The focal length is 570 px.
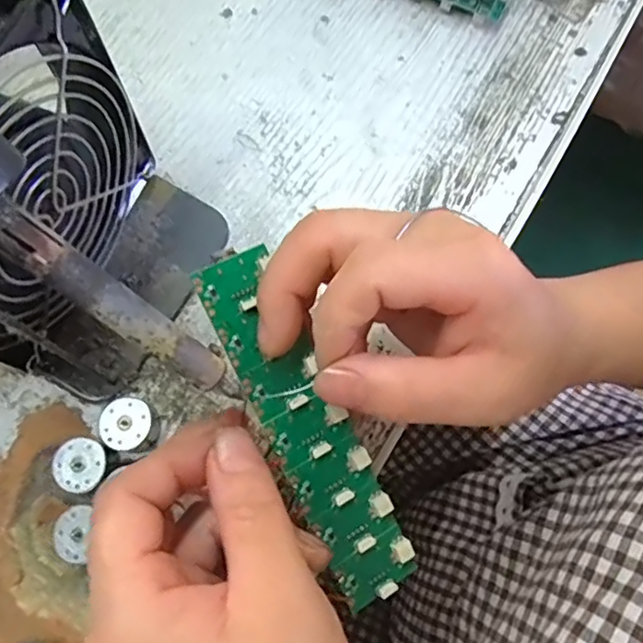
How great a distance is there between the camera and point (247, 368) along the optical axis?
0.20 meters

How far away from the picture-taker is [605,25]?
1.079 ft

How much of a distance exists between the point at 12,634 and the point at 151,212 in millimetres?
196

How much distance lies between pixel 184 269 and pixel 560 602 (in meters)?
0.22

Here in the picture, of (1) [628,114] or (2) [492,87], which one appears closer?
(2) [492,87]

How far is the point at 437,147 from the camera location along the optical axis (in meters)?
0.31

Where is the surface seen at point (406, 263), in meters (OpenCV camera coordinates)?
(0.026, -0.018, 0.176)

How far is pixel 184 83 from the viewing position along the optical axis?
12.22 inches

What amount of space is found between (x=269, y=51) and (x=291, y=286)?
0.19m

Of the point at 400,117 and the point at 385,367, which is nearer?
the point at 385,367

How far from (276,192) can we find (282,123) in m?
0.04

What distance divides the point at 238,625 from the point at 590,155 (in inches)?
46.05

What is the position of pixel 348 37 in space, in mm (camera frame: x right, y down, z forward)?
(15, -160, 323)

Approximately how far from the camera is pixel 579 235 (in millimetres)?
1256

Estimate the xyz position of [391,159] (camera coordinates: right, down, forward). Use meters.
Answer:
(0.037, -0.085, 0.302)

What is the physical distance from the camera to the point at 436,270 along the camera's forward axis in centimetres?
17.5

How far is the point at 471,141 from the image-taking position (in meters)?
0.31

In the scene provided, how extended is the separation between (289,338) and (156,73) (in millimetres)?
197

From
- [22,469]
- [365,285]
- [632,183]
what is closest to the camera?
[365,285]

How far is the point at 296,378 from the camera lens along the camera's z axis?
0.688ft

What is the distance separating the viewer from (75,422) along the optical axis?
0.26 m

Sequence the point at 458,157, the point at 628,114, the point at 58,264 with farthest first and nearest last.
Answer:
the point at 628,114, the point at 458,157, the point at 58,264
